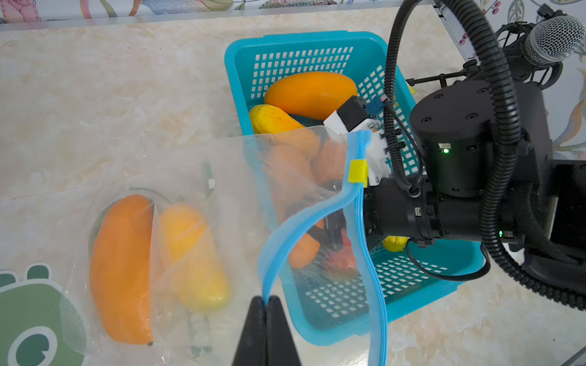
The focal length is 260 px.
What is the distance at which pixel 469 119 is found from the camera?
0.172 m

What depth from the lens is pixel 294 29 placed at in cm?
50.0

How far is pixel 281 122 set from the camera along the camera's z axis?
36.1cm

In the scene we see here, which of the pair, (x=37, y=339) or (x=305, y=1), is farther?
(x=305, y=1)

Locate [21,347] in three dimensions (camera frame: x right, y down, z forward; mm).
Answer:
(-292, 165, 258)

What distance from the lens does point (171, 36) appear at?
408mm

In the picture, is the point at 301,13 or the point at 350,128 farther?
the point at 301,13

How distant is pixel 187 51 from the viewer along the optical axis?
1.349ft

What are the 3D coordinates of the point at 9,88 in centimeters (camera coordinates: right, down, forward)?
(-39.2, -12.2, 30.9)

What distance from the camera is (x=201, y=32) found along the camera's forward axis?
1.408 ft

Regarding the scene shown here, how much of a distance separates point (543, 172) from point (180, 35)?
48.0cm

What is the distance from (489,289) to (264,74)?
19.45 inches

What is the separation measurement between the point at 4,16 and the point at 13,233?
0.318 meters

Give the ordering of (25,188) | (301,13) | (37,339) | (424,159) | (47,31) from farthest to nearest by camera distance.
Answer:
(301,13) → (47,31) → (25,188) → (37,339) → (424,159)

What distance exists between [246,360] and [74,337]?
334 millimetres

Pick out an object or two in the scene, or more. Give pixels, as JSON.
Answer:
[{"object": "yellow mango", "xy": [196, 260]}, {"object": "yellow slider", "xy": [357, 172]}, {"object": "blue zipper band", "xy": [360, 244]}, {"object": "clear zip-top bag", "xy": [228, 180]}]

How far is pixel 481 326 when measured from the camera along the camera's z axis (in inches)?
17.83

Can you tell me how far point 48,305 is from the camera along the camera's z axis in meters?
0.274
